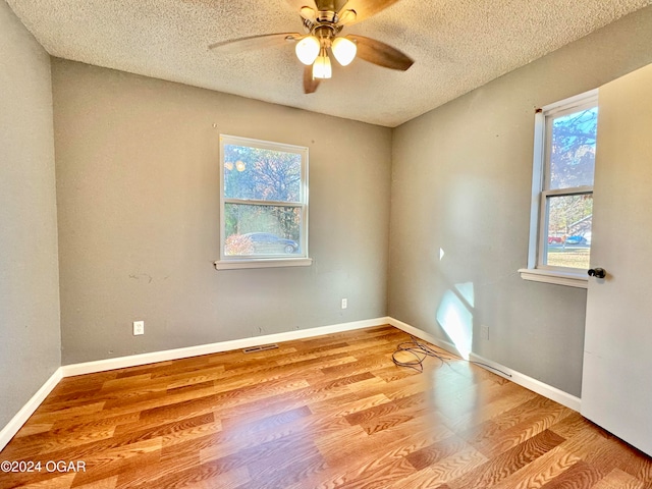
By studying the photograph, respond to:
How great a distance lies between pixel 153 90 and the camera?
233cm

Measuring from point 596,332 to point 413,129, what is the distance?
245 centimetres

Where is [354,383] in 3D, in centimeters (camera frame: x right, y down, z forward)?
(22, 108, 213)

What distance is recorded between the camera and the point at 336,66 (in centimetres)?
214

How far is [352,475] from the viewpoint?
1.32 m

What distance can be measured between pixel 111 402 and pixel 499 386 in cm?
279

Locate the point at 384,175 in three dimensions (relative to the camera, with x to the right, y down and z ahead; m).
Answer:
(0.73, -0.86, 3.43)

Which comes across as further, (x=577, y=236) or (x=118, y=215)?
(x=118, y=215)

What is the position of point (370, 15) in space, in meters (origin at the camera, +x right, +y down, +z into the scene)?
(0.21, -1.11, 1.33)

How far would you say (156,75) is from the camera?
2295mm

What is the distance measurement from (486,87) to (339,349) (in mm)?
2735

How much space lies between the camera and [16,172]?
1.63 metres

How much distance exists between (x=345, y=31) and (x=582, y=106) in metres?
1.68

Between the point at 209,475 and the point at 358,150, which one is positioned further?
the point at 358,150

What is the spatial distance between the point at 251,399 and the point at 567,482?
70.1 inches

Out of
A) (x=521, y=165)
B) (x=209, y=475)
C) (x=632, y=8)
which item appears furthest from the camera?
(x=521, y=165)

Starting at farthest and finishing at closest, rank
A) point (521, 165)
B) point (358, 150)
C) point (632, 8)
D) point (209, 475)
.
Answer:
1. point (358, 150)
2. point (521, 165)
3. point (632, 8)
4. point (209, 475)

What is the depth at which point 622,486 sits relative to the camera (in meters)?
1.28

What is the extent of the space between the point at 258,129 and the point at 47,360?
248 centimetres

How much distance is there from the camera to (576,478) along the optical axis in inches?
52.2

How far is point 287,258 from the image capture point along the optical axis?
114 inches

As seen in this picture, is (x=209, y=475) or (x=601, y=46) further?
(x=601, y=46)

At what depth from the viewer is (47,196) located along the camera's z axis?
1.96 meters
